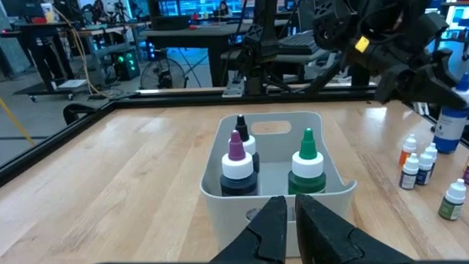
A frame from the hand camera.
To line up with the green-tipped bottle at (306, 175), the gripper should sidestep right.
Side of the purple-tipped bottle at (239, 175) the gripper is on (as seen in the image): right
